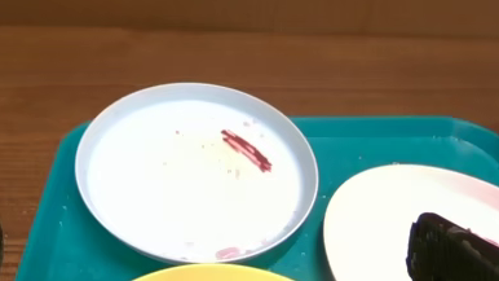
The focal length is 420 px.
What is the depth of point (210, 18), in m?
0.62
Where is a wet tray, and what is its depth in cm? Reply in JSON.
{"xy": [79, 263], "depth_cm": 26.9}
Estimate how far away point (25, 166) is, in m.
0.35
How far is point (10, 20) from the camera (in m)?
0.61
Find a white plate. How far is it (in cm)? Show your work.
Location: (194, 203)
Opposite edges: (76, 172), (317, 172)
Span in pixels = 317 - 76 = 241 px
Physical span: about 18.1 cm
Distance = focal length * physical span / span in pixels = 420 * 18.1 / 241 = 31.5 cm
